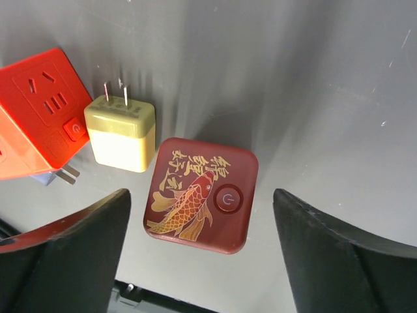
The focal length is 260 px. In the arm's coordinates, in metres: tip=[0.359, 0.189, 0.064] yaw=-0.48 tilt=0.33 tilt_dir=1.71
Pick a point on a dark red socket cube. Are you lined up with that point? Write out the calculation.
Dark red socket cube: pixel (203, 194)
Spot straight below the gripper: (201, 193)
Error right in the image ≈ 0.002 m
Error up in the image ≈ 0.008 m
Image right, in the arm's axes = (cos(yaw), sin(yaw)) = (cos(-0.48), sin(-0.48)) = (0.887, -0.462)
Image up, in the arm's axes = (-sin(yaw), cos(yaw)) = (0.462, 0.887)
Move = error right × image right + error up × image up = 0.002 × (0.887, -0.462) + 0.008 × (0.462, 0.887) = (0.005, 0.006) m
Goal = tip + move = (0.359, 0.189) + (0.005, 0.006) = (0.364, 0.195) m
Distance to move = √(0.005² + 0.006²) = 0.008 m
Lined up (within 0.02 m)? 0.008 < 0.02, so yes
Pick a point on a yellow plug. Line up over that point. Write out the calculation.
Yellow plug: pixel (122, 132)
Spot straight below the gripper: (201, 193)
Error right in the image ≈ -0.058 m
Error up in the image ≈ 0.021 m
Image right, in the arm's axes = (cos(yaw), sin(yaw)) = (cos(-0.48), sin(-0.48)) = (0.887, -0.462)
Image up, in the arm's axes = (-sin(yaw), cos(yaw)) = (0.462, 0.887)
Move = error right × image right + error up × image up = -0.058 × (0.887, -0.462) + 0.021 × (0.462, 0.887) = (-0.042, 0.045) m
Goal = tip + move = (0.359, 0.189) + (-0.042, 0.045) = (0.317, 0.234) m
Distance to move = √((-0.042)² + 0.045²) = 0.062 m
Already lined up (within 0.02 m)? 0.062 ≥ 0.02, so no
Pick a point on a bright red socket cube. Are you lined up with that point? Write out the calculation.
Bright red socket cube: pixel (39, 111)
Spot straight below the gripper: (201, 193)
Error right in the image ≈ -0.096 m
Error up in the image ≈ 0.041 m
Image right, in the arm's axes = (cos(yaw), sin(yaw)) = (cos(-0.48), sin(-0.48)) = (0.887, -0.462)
Image up, in the arm's axes = (-sin(yaw), cos(yaw)) = (0.462, 0.887)
Move = error right × image right + error up × image up = -0.096 × (0.887, -0.462) + 0.041 × (0.462, 0.887) = (-0.066, 0.081) m
Goal = tip + move = (0.359, 0.189) + (-0.066, 0.081) = (0.293, 0.270) m
Distance to move = √((-0.066)² + 0.081²) = 0.104 m
Lined up (within 0.02 m)? 0.104 ≥ 0.02, so no
